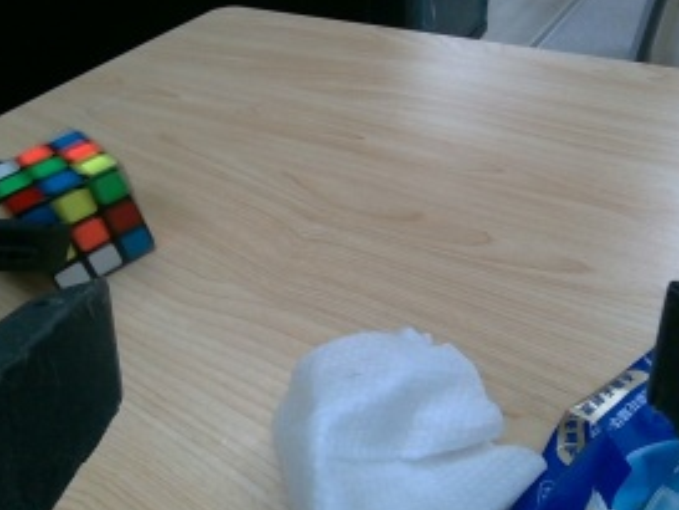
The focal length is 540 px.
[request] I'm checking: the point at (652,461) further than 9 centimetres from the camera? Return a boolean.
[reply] true
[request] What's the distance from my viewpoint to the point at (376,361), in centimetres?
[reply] 19.8 centimetres
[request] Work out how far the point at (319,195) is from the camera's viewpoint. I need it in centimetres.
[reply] 33.0 centimetres
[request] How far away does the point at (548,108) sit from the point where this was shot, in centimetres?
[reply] 38.3 centimetres
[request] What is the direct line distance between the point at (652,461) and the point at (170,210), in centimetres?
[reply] 27.8 centimetres
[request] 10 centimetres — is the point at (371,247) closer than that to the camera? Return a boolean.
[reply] false
